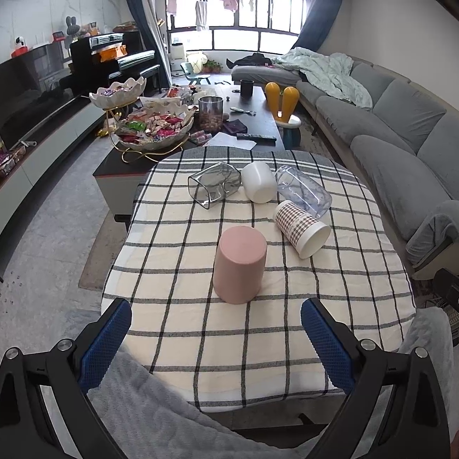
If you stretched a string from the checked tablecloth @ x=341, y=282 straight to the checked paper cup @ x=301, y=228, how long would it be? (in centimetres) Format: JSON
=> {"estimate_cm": 13}
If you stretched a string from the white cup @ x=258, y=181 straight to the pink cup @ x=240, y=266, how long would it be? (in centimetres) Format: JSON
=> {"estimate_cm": 22}
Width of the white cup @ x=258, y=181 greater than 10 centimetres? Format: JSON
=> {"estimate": false}
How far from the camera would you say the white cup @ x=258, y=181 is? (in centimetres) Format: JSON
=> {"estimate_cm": 40}
